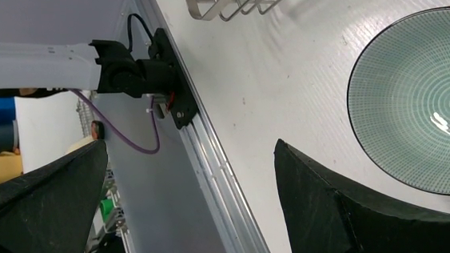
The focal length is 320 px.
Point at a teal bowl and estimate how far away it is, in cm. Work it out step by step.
Location: (399, 82)
Edge pixels: (398, 21), (398, 179)
Apparent size = 179 - 21 = 158 px
Real size ≈ 10.4 cm
Distance = focal length · real size / apparent size = 320 · 10.4 / 158 = 21.1 cm
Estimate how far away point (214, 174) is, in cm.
50.0
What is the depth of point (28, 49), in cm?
43.5
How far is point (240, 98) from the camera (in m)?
0.442
